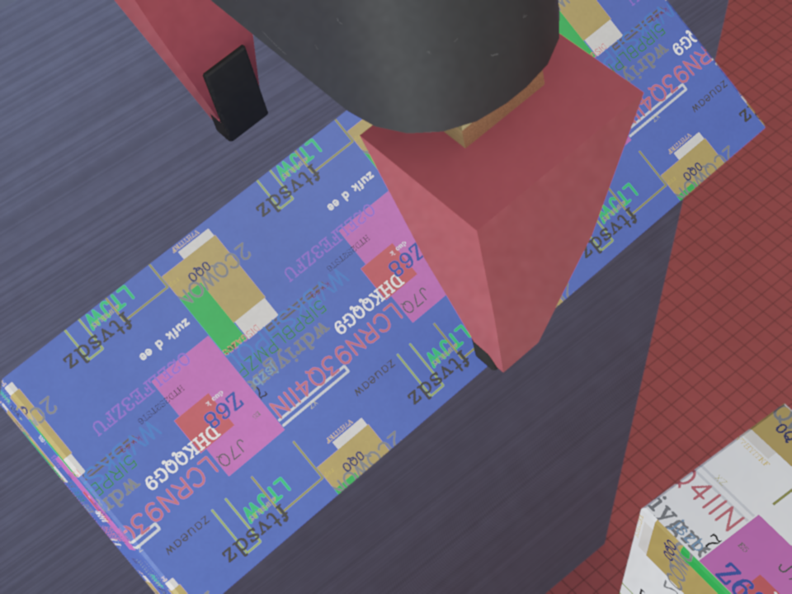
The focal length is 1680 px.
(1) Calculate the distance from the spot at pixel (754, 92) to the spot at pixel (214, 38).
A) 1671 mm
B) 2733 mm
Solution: A) 1671 mm
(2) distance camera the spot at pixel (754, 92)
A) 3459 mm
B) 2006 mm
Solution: B) 2006 mm
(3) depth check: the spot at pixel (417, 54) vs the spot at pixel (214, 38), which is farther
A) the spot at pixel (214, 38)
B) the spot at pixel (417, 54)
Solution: A) the spot at pixel (214, 38)
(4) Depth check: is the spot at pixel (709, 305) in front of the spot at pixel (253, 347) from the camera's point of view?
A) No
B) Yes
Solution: A) No
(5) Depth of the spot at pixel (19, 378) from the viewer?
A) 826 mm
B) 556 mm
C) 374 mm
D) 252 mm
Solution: C) 374 mm
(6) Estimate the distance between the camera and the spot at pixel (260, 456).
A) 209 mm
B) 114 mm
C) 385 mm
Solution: C) 385 mm
